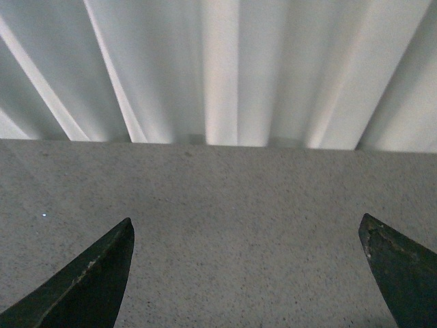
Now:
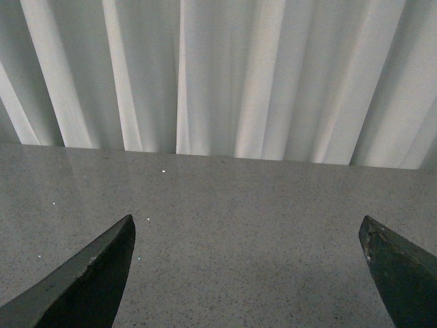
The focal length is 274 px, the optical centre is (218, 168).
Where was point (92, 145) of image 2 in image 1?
[29, 136]
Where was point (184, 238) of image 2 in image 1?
hidden
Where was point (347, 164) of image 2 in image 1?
[352, 149]
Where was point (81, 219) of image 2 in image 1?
[0, 261]
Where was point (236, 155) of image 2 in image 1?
[206, 142]
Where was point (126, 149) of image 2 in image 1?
[71, 139]
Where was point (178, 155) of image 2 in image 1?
[134, 144]
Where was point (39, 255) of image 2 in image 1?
out of view
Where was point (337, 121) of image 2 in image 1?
[339, 102]
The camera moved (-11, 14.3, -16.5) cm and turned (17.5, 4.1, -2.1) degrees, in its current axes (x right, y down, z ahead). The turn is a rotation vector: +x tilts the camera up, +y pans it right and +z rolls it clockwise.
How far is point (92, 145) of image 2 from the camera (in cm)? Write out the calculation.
Same point in image 1: (29, 136)
Lens distortion: small
Corrected for the turn = (29, 136) rotated by (-17.5, -4.1, 2.1) degrees = (-3, 213)
Parallax in x = -3 - 92 = -95 px
Pixels from centre = -3 - 218 = -221 px
Depth = (focal length * move right - pixels from centre * move ahead) / parallax = (274 * (-11) - (-221) * (-16.5)) / (-95) = (-3014 - 3646.5) / (-95) = -6660.5 / (-95) = 70.1 cm
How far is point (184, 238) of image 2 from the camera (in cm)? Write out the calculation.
Same point in image 1: hidden, so can't triangulate
Depth ~ 45.0 cm
